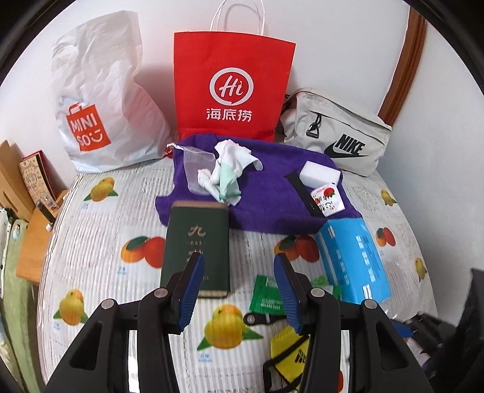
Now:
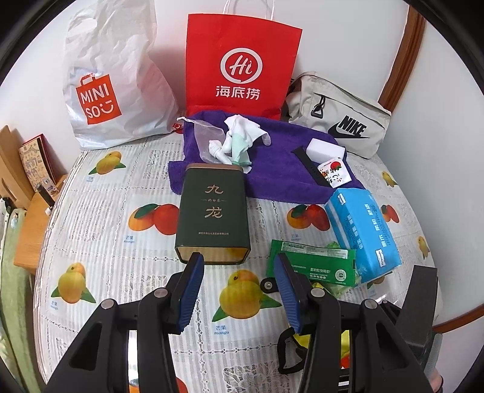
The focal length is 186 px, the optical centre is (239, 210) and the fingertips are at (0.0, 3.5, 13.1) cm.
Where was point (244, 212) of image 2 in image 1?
[226, 255]
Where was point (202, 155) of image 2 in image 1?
[190, 187]
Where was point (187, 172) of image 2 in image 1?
[172, 210]
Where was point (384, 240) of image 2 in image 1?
[373, 274]
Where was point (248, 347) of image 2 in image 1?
[229, 373]
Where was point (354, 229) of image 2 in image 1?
[341, 265]
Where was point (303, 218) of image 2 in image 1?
[292, 250]
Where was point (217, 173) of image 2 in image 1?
[200, 213]
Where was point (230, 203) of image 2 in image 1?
[212, 245]
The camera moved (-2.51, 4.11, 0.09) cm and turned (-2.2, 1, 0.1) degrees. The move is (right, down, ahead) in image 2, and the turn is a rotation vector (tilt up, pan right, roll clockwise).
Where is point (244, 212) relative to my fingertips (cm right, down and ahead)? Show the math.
Match in image 1: (226, 255)
Lens distortion: small
Corrected for the turn = (226, 255) rotated by (2.2, -1, -0.1) degrees = (223, 248)
Disparity in y = 248 - 212 = 36 px
Pixels from centre = 248 - 210 = 38 px
Depth = (focal length * move down - pixels from centre * move ahead) / disparity = (186 * 4.11 - 38 * 0.09) / 36 = (764.46 - 3.42) / 36 = 761.04 / 36 = 21.1 cm
Right of the camera = (x - centre x) * depth / focal length = (244 - 239) * 21.1 / 186 = 0.6 cm
Down from the camera = (y - centre y) * depth / focal length = (212 - 210) * 21.1 / 186 = 0.2 cm
From the fingertips = (right, down, depth) - fingertips = (0.6, 0.2, 21.1) - (0.0, 3.5, 13.1) = (0.6, -3.3, 8.0) cm
Would the fingertips close on that exact spot? no
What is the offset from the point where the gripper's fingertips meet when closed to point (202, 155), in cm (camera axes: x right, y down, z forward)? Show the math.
Match in image 1: (190, 187)
Lens distortion: small
Corrected for the turn = (190, 187) rotated by (2.2, -1, -0.1) degrees = (186, 180)
Disparity in y = 180 - 155 = 25 px
Pixels from centre = 180 - 210 = -30 px
Depth = (focal length * move down - pixels from centre * move ahead) / disparity = (186 * 4.11 - (-30) * 0.09) / 25 = (764.46 - (-2.7)) / 25 = 767.16 / 25 = 30.7 cm
Right of the camera ~ -6.3 cm
Down from the camera ~ -9.4 cm
From the fingertips = (right, down, depth) - fingertips = (-6.3, -9.4, 30.7) - (0.0, 3.5, 13.1) = (-6.3, -12.9, 17.6) cm
Would the fingertips close on that exact spot? no
